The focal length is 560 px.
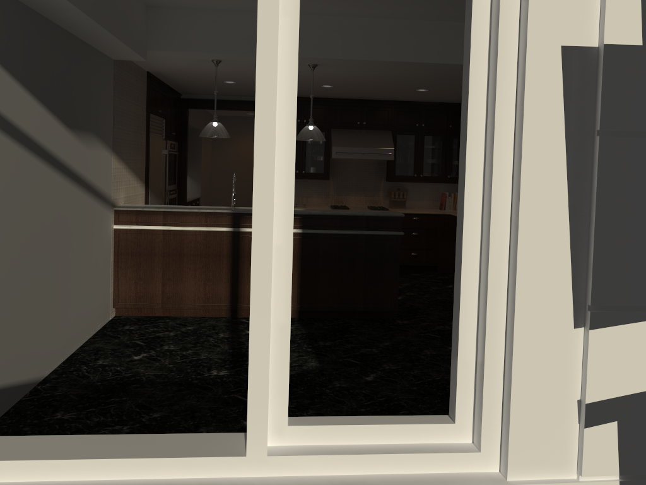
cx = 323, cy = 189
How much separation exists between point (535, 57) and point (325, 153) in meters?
6.89

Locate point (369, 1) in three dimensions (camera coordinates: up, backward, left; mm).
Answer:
(1650, -4888, -413)

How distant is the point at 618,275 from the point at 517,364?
412mm

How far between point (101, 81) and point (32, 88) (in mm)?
1365

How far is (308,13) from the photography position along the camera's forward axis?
5.33m

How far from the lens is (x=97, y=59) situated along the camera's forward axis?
189 inches

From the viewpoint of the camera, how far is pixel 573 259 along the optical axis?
1715 mm

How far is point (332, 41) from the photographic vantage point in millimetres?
5407

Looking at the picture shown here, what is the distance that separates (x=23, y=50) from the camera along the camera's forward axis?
3464mm

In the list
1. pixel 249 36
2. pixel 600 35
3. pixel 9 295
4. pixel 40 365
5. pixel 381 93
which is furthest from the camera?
pixel 381 93

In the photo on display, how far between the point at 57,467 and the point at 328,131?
7148 millimetres

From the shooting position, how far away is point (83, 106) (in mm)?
4515

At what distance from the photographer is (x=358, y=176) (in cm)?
889

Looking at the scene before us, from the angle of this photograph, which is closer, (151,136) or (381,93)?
(151,136)

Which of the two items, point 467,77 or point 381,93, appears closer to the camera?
point 467,77

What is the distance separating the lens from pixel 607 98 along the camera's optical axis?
1676 mm

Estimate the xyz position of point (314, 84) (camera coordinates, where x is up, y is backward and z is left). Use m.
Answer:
(1.35, -7.14, 0.11)

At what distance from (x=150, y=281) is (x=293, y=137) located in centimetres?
420

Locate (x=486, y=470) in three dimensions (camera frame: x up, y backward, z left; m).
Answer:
(-0.89, -1.77, -0.52)

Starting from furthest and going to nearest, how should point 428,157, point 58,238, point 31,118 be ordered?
point 428,157 > point 58,238 > point 31,118

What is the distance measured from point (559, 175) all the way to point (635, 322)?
0.51m

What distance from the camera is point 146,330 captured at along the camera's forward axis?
200 inches

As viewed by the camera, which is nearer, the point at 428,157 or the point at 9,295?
the point at 9,295
